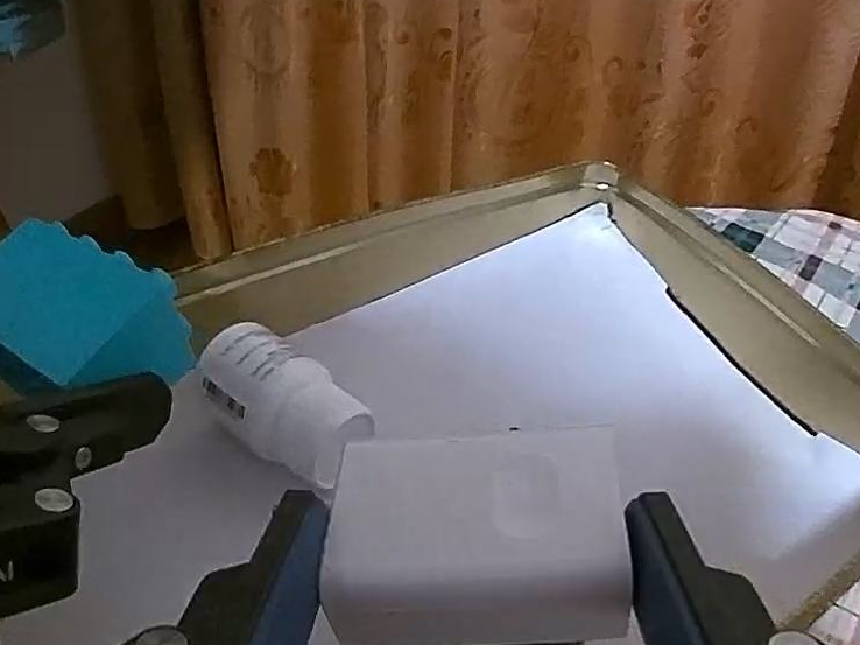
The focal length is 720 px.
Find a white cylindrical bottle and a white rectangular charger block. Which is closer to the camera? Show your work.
White cylindrical bottle: at (279, 400), depth ~ 20.5 cm
White rectangular charger block: at (481, 534), depth ~ 11.2 cm
Comparison: 11.2 < 20.5
Closer to the camera: white rectangular charger block
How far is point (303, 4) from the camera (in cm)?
83.7
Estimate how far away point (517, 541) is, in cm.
11.0
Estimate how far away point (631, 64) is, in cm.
66.3
